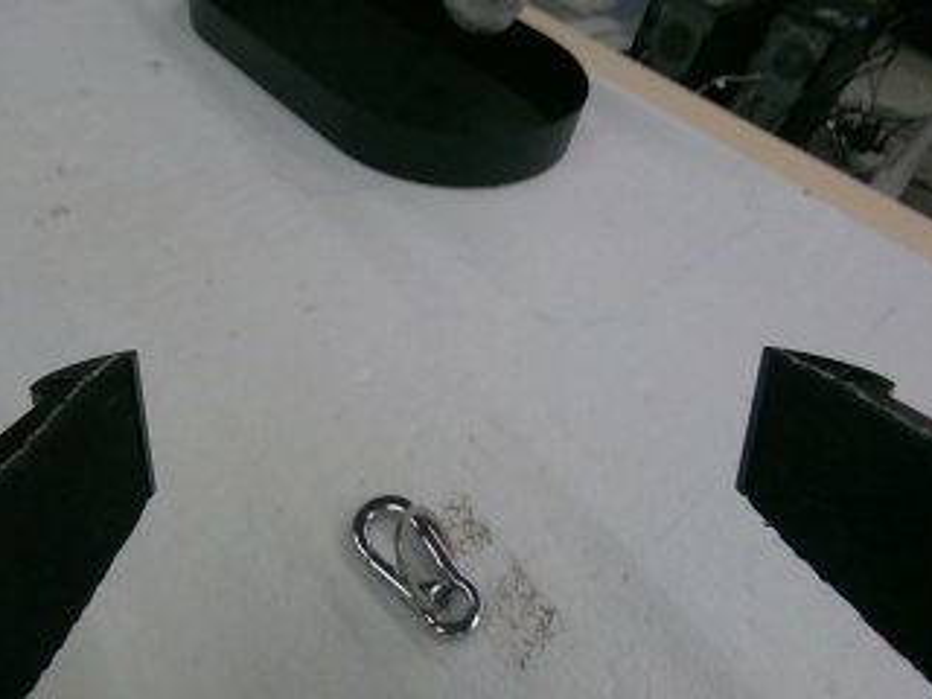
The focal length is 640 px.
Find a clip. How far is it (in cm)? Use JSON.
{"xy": [423, 578], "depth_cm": 18.8}
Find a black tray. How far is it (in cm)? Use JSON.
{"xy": [447, 103], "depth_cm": 37.5}
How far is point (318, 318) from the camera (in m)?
0.256
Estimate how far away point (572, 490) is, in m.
0.214
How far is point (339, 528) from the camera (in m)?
0.199
